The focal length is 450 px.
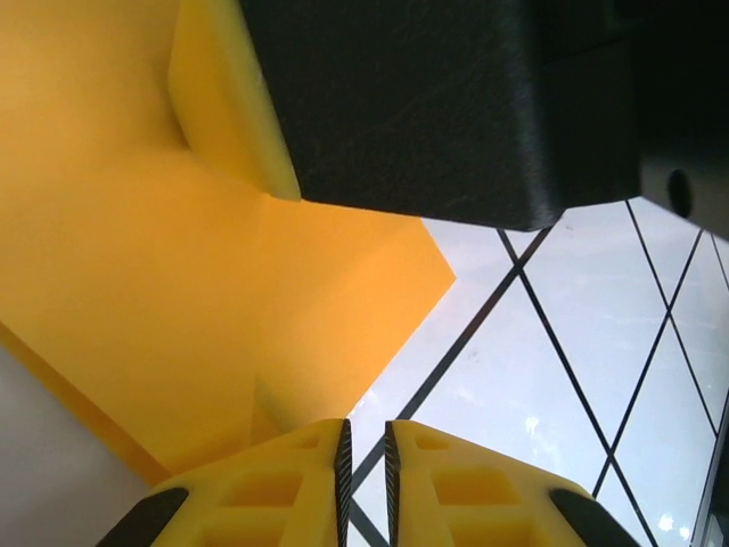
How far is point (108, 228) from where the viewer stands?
3.34 inches

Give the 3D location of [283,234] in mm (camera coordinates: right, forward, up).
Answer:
(-19, 107, 10)

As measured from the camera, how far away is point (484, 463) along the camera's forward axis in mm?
71

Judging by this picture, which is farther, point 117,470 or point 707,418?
point 707,418

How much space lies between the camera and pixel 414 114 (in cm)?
5.6

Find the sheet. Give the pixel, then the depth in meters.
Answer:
[148, 284], 0.088 meters

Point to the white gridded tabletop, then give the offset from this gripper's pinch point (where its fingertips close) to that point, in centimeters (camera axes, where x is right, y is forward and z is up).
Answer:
(592, 376), offset (9.7, 9.7, -0.8)

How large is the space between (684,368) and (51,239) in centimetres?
30.2

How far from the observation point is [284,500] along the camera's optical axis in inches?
2.81

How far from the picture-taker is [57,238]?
0.080 m

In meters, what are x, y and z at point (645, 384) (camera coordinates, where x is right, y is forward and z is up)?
(0.140, 0.222, -0.054)

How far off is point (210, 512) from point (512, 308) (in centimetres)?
12.7

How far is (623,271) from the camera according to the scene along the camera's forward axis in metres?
0.217

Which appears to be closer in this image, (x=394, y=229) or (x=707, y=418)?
(x=394, y=229)

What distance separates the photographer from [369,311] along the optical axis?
0.398 feet

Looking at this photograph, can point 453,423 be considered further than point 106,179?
Yes

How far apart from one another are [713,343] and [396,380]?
272 mm

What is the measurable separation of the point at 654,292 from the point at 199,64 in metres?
0.252

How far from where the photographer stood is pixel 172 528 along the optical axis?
55 millimetres
